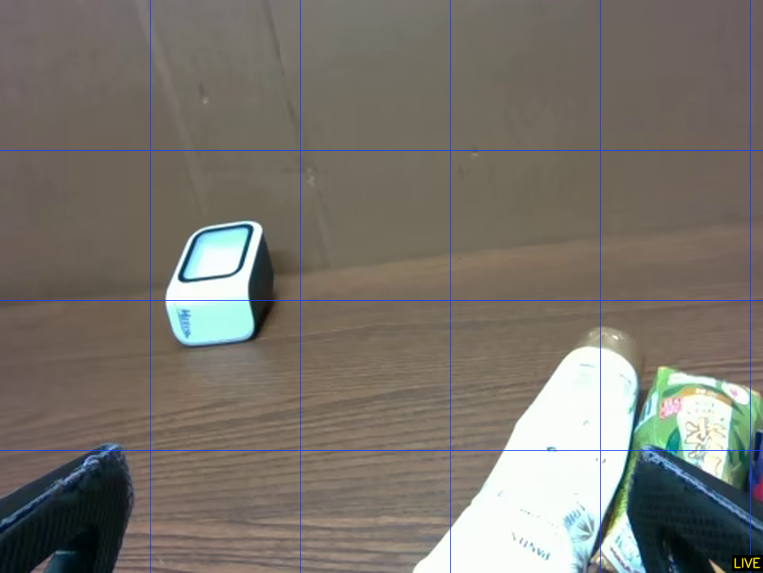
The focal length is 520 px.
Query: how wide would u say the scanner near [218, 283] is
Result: around 11.2 centimetres
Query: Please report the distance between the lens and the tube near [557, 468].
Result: around 26.8 centimetres
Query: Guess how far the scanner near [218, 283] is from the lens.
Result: around 51.5 centimetres
